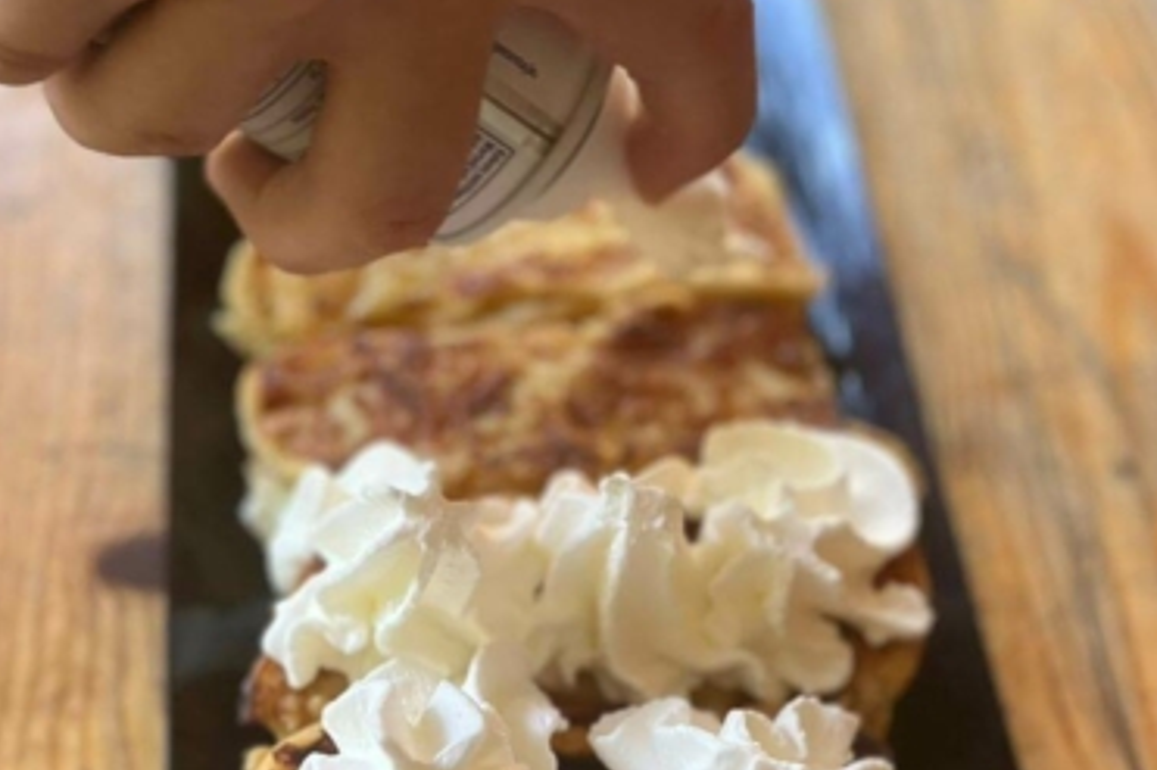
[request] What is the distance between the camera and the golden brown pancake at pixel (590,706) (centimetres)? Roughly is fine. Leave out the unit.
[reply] 43
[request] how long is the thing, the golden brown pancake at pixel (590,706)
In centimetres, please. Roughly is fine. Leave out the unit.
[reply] 11
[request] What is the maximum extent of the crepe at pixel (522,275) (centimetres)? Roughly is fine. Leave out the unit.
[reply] 11
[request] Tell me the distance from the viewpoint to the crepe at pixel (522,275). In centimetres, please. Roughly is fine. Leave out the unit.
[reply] 51
